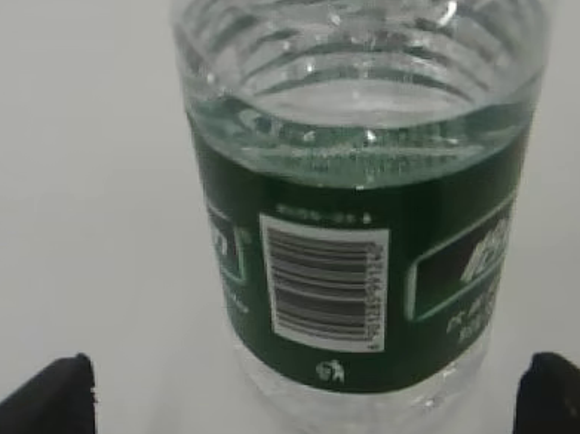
Q1. From where this photo was taken, how far away is the bottle at (365, 194)?
A1. about 10.8 cm

Q2. Tell me the distance between the surface at (490, 387) and the bottle at (365, 194).
A2. about 8.1 cm

Q3. I need the depth offset of the surface at (146, 317) relative to the surface at (275, 360), please.
A3. about 4.5 cm

Q4. Camera-to-surface at (429, 384) range?
A4. about 14.5 cm

Q5. Tell me the distance from the camera to the surface at (22, 19).
A5. about 31.6 cm

Q6. What's the 3D distance the surface at (146, 317) to the surface at (174, 273)?
A6. about 1.7 cm

Q7. Is the surface at (174, 273) farther from the camera than the surface at (490, 387)?
A7. yes

Q8. What's the camera depth reading for the surface at (496, 393)?
A8. about 16.6 cm

